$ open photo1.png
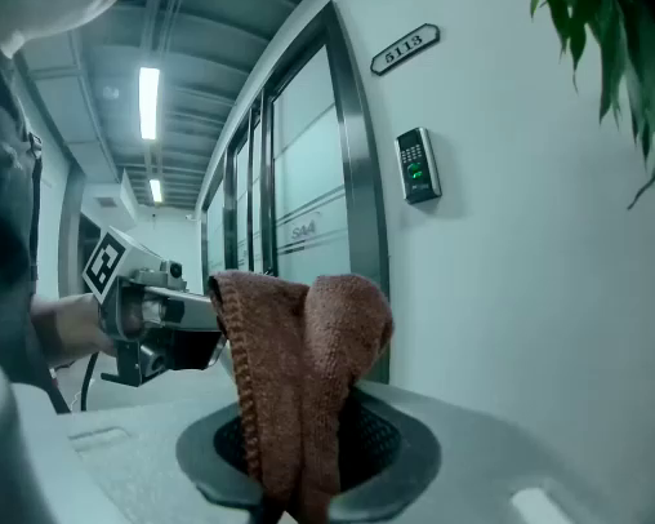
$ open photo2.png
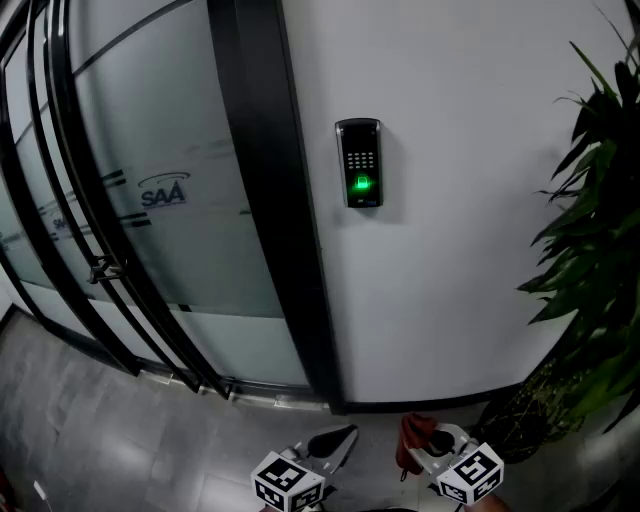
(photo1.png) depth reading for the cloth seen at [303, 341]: 7.3 cm
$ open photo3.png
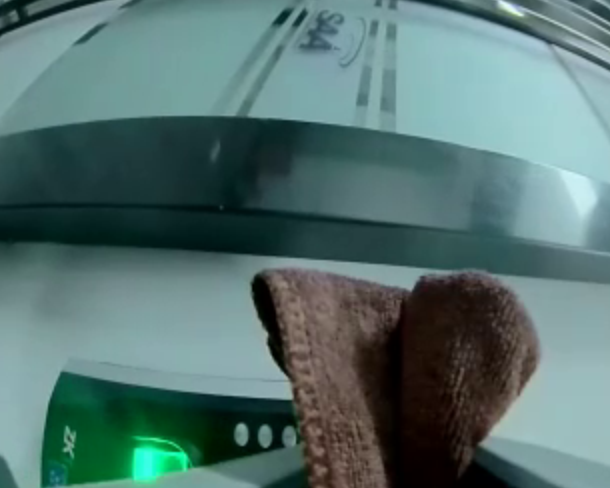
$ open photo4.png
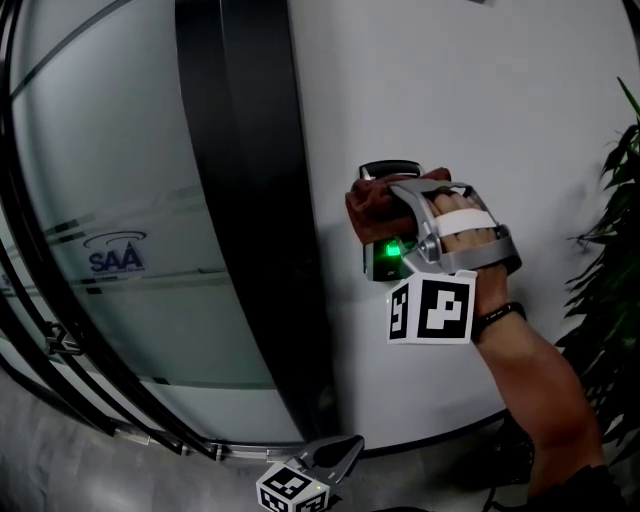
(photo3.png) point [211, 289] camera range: 17.5 cm
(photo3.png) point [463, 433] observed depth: 5.5 cm
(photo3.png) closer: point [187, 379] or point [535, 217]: point [187, 379]
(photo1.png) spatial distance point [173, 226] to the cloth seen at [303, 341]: 535.2 cm
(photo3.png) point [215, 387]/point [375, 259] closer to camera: point [215, 387]
